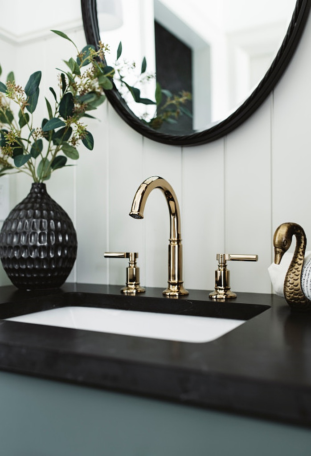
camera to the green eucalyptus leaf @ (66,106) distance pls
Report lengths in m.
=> about 1.247 meters
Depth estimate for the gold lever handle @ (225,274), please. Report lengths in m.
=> about 1.142 meters
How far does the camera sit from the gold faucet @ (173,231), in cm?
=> about 118.4 centimeters
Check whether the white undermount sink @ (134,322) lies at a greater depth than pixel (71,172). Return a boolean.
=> false
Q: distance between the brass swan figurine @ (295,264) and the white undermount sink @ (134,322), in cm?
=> about 29.9 centimeters
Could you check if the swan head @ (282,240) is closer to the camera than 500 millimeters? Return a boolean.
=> false
